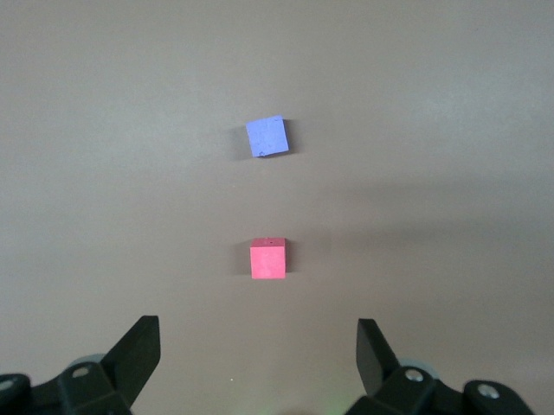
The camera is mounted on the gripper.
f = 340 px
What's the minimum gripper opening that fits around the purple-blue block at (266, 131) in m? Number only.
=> 0.059
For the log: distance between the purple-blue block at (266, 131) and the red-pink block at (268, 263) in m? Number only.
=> 0.227
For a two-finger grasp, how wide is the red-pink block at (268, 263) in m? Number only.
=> 0.061
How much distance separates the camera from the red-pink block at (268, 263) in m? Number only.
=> 0.593
